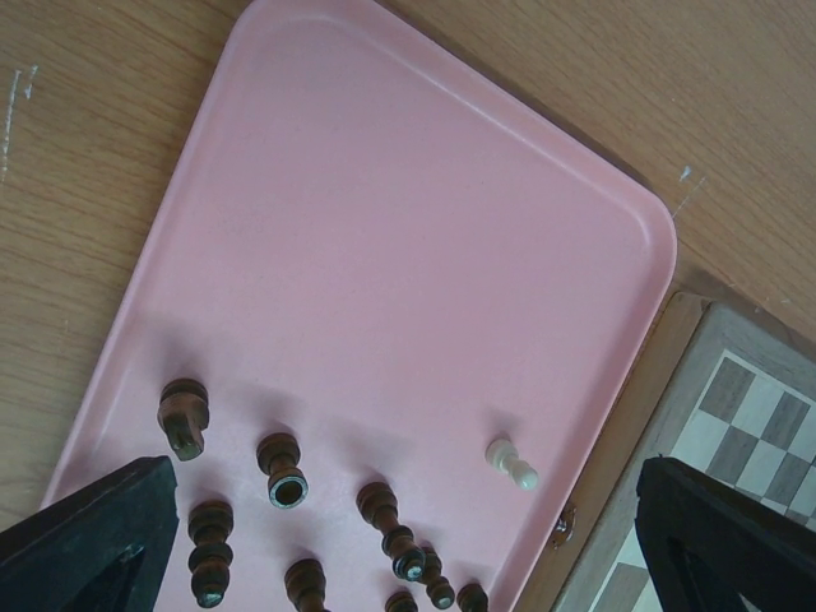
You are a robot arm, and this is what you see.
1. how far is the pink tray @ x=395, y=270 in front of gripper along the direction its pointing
0.121 m
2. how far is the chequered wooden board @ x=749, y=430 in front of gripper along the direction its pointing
0.152 m
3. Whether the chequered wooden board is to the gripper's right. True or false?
true
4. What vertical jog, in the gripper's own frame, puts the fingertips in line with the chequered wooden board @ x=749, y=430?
down: 0.107 m
